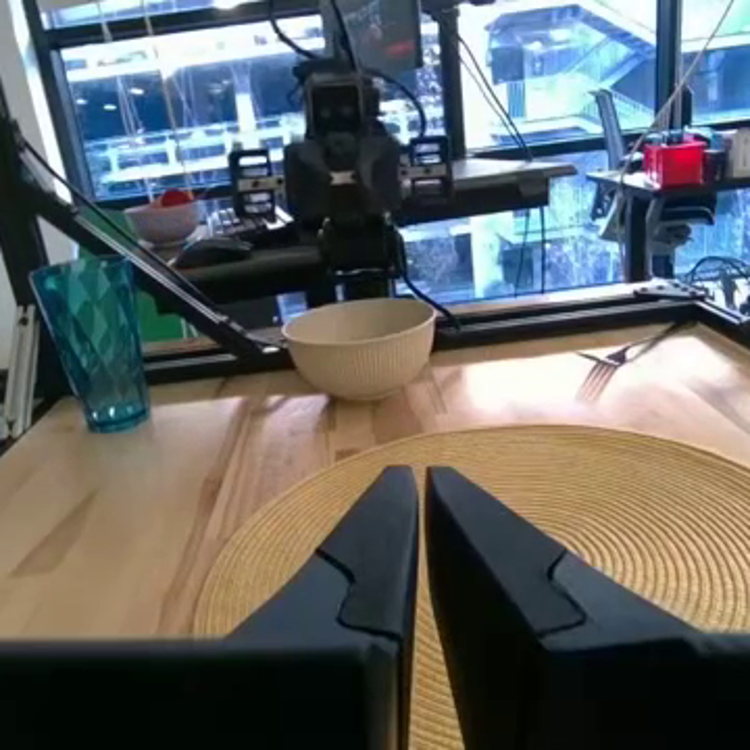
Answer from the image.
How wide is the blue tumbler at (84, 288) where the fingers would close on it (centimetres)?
~7.0 cm.

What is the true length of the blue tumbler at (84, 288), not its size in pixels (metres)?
~0.164 m.

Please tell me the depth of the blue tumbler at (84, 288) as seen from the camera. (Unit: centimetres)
~61.0 cm.

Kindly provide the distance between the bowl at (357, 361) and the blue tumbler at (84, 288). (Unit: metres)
~0.255 m.

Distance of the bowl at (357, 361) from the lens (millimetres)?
~611 mm.

